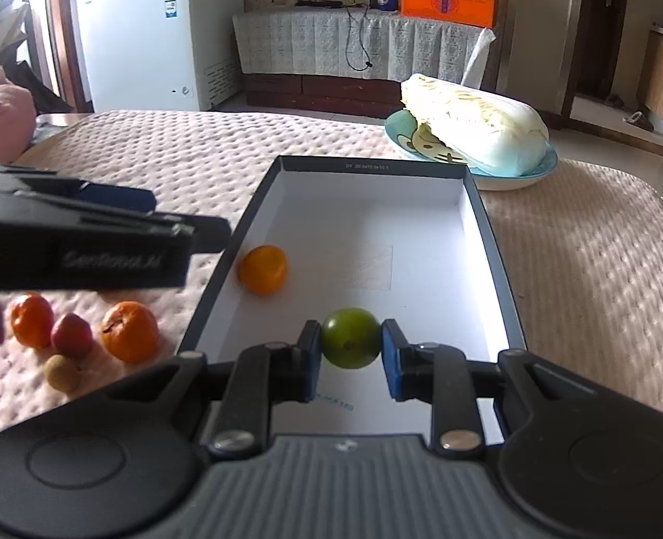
what depth is the dimpled quilt seen at (629, 278) at
(in metres) 0.267 m.
Find the smooth round green fruit. Give the pixel, then the depth in metres. (350, 338), 0.138 m
How far into the scene is pixel (628, 312), counting from the camera? (in metres) 0.239 m.
Depth of the shallow grey box seen at (494, 248) from the viewer? (in metres) 0.238 m.
